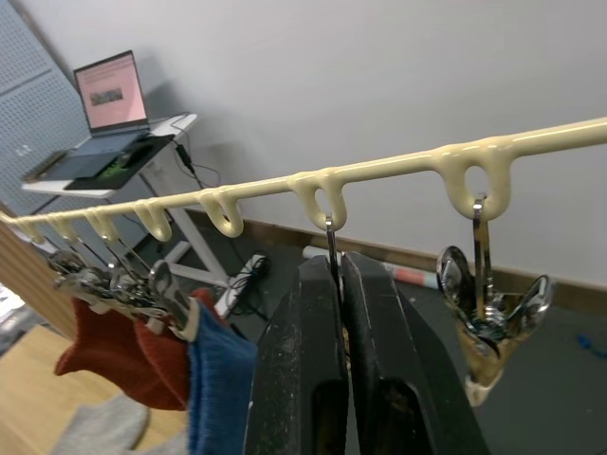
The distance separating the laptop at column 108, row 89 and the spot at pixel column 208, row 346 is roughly 1353 millimetres.
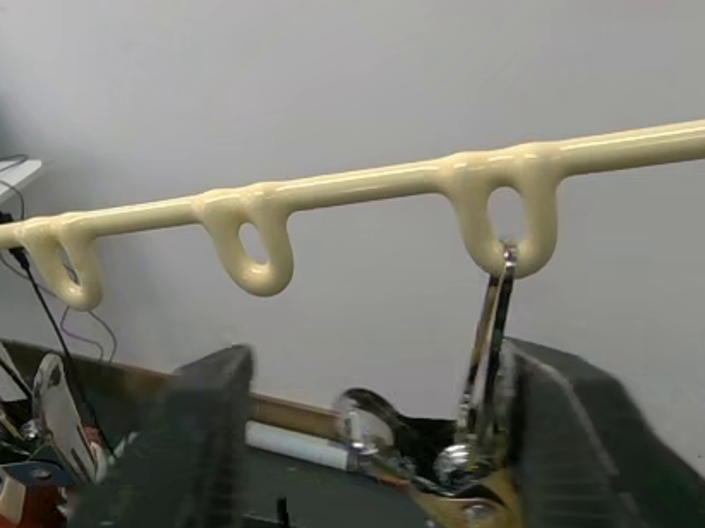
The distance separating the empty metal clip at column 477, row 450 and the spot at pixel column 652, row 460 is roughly 32 millimetres.
